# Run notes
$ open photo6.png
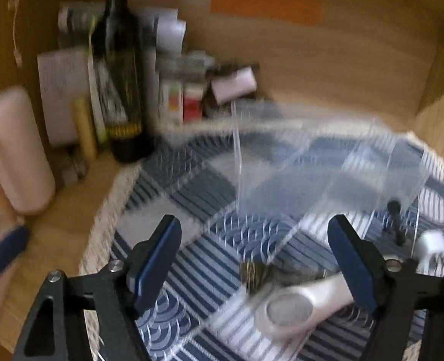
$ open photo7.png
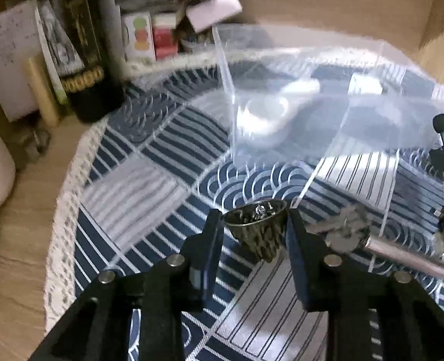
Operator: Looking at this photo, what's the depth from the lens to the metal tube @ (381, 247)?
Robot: 5.3 inches
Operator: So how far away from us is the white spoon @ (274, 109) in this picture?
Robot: 5.7 inches
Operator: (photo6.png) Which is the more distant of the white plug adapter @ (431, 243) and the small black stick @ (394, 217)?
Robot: The small black stick
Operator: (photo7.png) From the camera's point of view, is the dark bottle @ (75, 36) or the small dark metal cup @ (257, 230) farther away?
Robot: The dark bottle
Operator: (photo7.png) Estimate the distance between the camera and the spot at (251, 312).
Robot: 4.9 inches
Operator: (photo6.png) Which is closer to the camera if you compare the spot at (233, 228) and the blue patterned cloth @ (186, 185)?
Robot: The spot at (233, 228)
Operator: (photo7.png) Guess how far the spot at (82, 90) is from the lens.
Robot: 8.3 inches
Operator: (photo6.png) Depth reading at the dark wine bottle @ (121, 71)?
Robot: 9.6 inches
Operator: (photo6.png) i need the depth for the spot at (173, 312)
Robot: 6.8 inches
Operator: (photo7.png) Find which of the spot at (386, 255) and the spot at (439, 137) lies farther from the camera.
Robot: The spot at (439, 137)
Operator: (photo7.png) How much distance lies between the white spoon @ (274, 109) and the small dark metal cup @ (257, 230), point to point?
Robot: 3.1 inches
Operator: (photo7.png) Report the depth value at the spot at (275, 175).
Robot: 7.4 inches
